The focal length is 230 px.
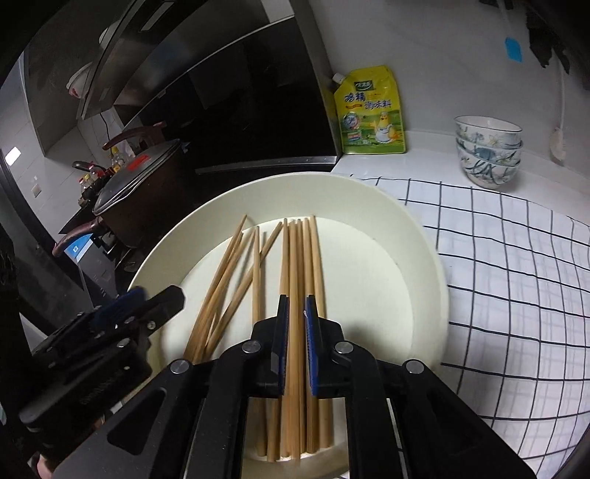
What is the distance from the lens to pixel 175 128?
1.750 feet

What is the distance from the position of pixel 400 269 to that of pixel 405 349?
0.240ft

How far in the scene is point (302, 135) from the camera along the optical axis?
405 millimetres

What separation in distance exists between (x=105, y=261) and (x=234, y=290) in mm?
542

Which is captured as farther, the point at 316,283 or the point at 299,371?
the point at 316,283

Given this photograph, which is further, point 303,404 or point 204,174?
point 204,174

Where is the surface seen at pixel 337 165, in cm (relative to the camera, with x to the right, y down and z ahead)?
(7.7, -16.2, 40.0)

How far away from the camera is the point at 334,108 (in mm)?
369

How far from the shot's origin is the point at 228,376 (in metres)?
0.061

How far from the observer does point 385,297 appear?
0.179m

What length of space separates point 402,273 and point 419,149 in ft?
1.054

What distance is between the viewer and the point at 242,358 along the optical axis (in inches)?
2.76

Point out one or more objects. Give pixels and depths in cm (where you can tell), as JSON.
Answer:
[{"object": "wide cream bowl", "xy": [416, 258], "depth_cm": 15.0}, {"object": "yellow-green pouch", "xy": [372, 110], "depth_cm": 34.8}, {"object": "dark lidded pot", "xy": [136, 184], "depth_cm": 23.4}, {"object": "checked cloth", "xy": [516, 276]}]

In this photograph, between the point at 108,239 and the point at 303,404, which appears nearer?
the point at 303,404

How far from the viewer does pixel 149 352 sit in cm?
18.9

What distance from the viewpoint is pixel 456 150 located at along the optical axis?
321 mm

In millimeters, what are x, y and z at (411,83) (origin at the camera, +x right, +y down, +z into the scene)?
(208, -303, 284)

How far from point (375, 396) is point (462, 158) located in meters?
0.357
